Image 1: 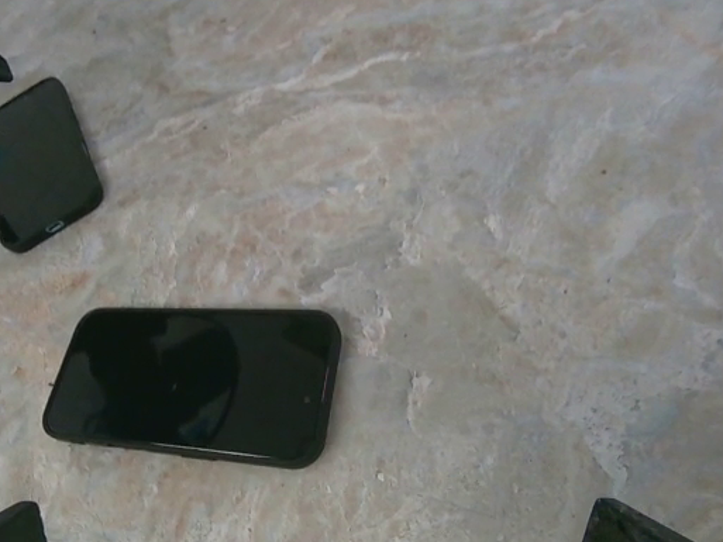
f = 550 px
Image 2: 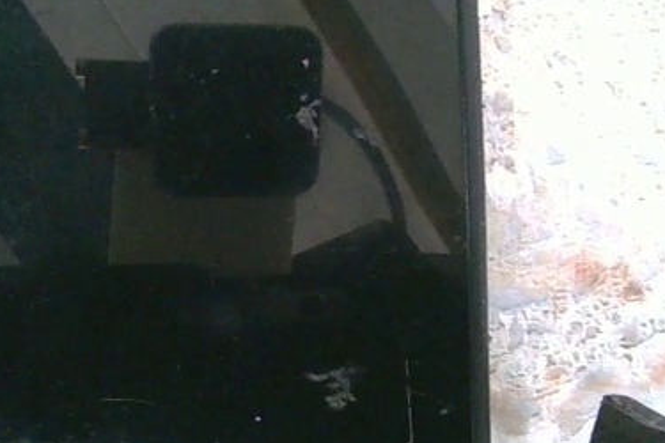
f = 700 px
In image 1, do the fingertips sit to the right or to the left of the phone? right
